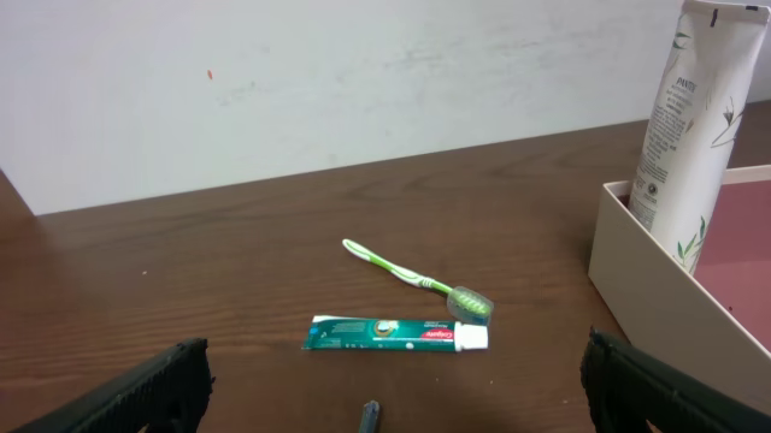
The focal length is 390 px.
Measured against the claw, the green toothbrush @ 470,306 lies right.
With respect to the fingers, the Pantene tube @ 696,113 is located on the right.
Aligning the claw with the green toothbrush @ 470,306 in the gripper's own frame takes 6.4 cm right and 12.5 cm down.
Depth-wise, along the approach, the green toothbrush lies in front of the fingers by 17.4 cm.
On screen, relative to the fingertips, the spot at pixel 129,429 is lower.
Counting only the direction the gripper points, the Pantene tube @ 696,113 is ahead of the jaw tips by 14.4 cm.
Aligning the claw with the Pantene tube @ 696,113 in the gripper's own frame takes 16.8 cm right and 3.0 cm up.
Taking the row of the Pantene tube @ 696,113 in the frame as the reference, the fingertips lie below it.
